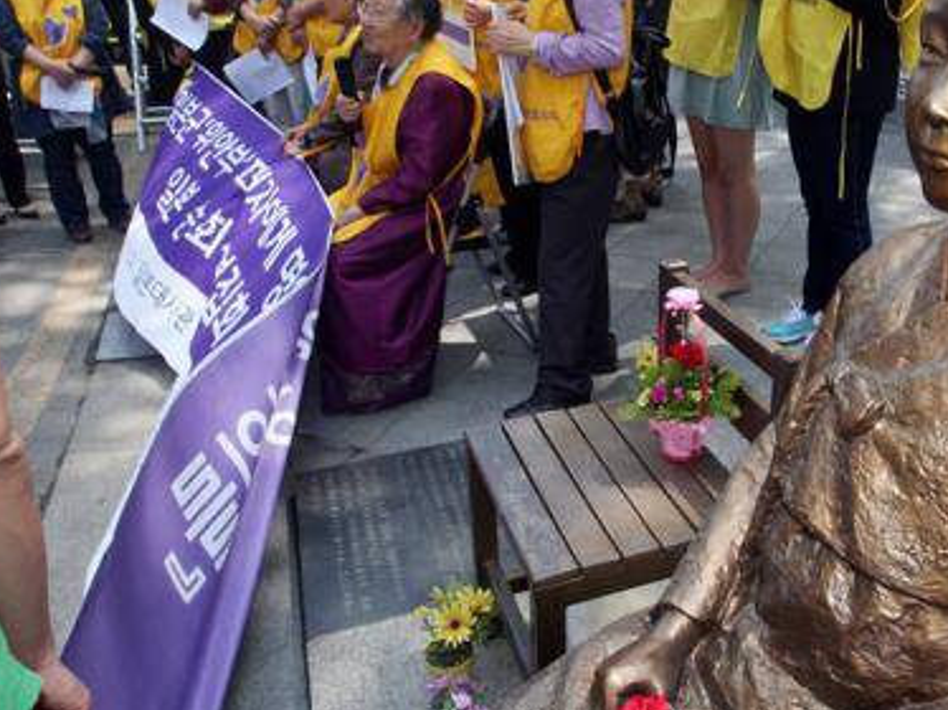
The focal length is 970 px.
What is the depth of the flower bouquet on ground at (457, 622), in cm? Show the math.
Edge pixels: (456, 583), (456, 672)
Real size ≈ 23.2 cm
Size in pixels = 672 - 583 = 89 px
Depth = focal length · real size / size in pixels = 970 · 23.2 / 89 = 252.9 cm
